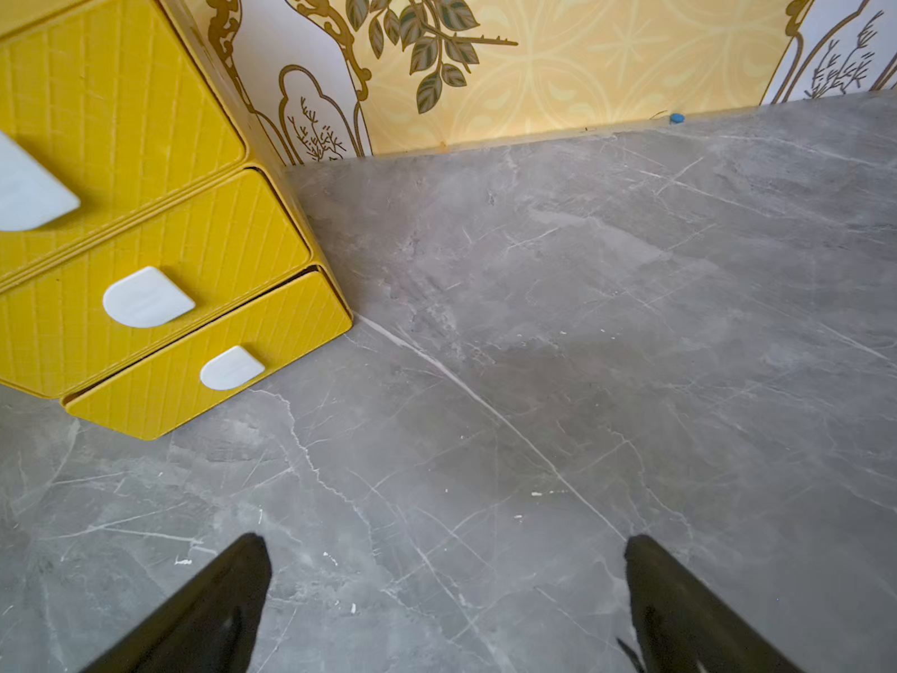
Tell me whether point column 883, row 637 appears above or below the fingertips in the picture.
Below.
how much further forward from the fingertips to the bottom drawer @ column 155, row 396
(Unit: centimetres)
16.1 cm.
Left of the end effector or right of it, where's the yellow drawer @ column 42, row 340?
Left.
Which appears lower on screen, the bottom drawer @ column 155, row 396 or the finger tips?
The finger tips.
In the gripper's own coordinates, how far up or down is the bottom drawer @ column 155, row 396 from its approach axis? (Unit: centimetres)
Down: 6.9 cm.
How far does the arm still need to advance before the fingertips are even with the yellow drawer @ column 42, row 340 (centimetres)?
12.2 cm.
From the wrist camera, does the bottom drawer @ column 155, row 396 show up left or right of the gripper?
Left.
